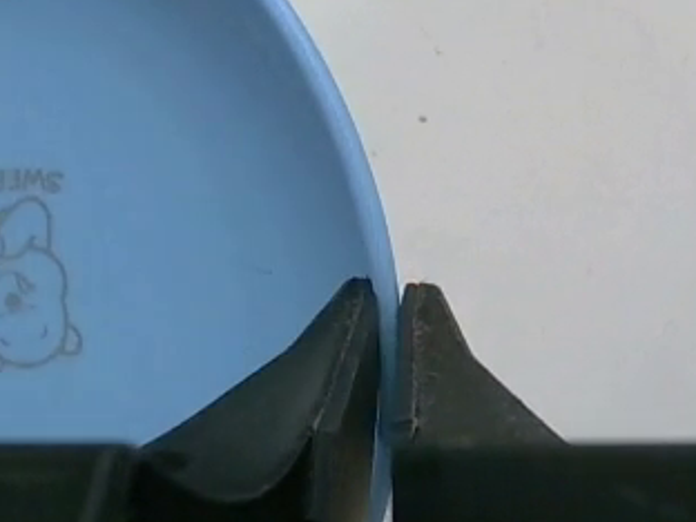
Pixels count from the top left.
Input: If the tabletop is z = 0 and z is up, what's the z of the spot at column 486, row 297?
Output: about 0 mm
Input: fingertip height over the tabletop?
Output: about 437 mm
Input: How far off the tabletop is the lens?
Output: about 573 mm
